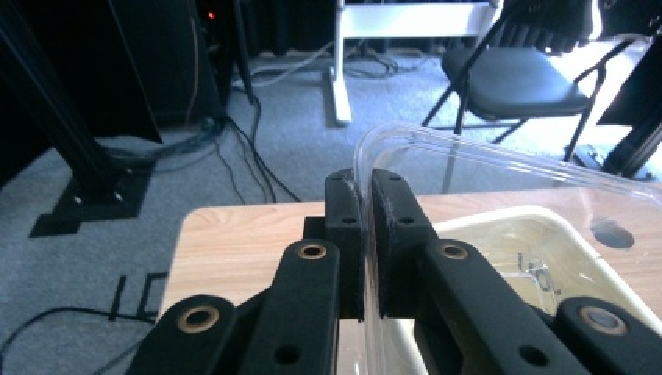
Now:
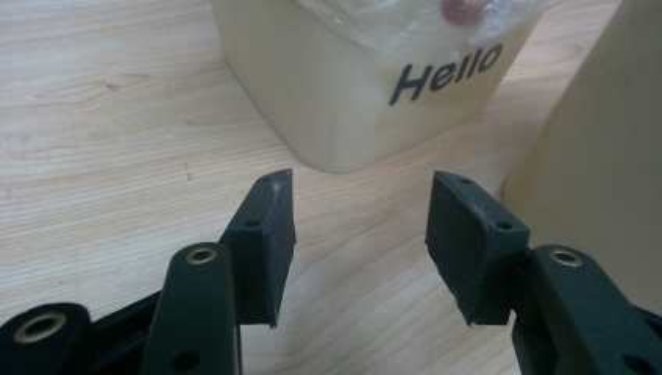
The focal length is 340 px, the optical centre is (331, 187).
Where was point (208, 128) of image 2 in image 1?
out of view
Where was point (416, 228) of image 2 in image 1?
out of view
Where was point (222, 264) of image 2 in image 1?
on the gripper
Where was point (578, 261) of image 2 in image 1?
on the gripper
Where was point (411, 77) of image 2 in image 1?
out of view
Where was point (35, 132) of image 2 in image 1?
out of view
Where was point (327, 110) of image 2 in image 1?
out of view
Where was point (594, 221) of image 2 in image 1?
out of view
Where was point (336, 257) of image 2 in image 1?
out of view
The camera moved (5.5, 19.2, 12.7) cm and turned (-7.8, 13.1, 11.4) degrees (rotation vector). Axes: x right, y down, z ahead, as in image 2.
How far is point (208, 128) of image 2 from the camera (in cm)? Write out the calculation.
Same point in image 1: out of view, so can't triangulate
Estimated depth ≈ 18.7 cm
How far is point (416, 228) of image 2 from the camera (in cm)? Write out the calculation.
Same point in image 1: out of view, so can't triangulate
Estimated depth ≈ 15.8 cm
